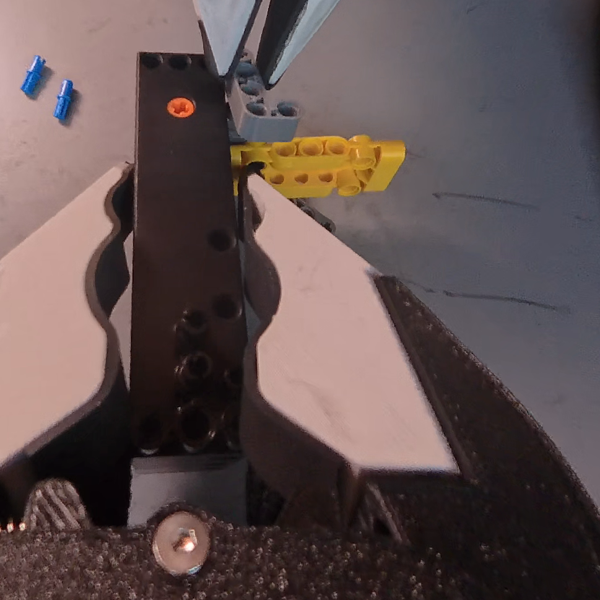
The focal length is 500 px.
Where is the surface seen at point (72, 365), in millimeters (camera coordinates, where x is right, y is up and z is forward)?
(-36, -10, 73)

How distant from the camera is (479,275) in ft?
0.640

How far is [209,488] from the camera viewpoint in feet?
0.538

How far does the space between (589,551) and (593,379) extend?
14.1cm

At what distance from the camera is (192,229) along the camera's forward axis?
11.1 cm

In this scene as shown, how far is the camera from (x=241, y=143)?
0.142m

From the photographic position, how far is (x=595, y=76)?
220mm

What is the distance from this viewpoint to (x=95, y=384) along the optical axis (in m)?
0.071

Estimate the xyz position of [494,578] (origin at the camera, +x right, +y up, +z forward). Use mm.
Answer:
(19, -28, 64)

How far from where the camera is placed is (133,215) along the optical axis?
109 millimetres

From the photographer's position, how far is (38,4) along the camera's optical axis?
7.09 inches

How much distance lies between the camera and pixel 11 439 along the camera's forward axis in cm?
6.3

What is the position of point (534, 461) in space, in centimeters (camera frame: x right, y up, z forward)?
(2.8, -1.9, 7.6)
